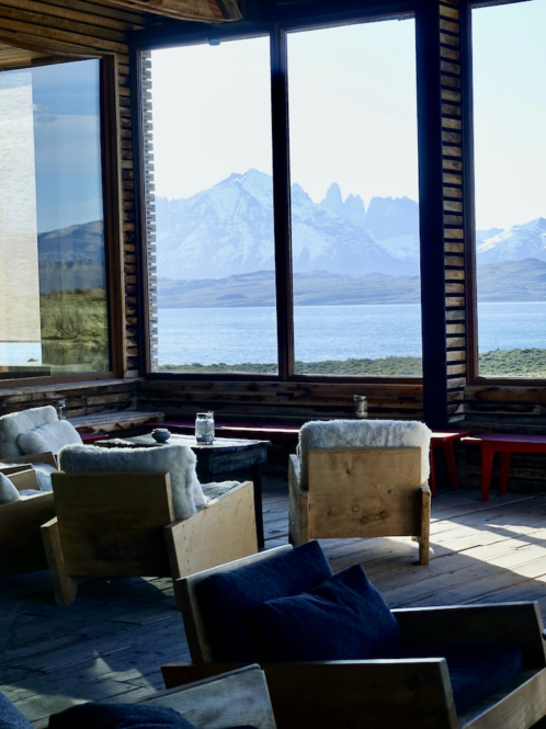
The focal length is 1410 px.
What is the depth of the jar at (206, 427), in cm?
821.0
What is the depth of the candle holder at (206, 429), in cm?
821.0
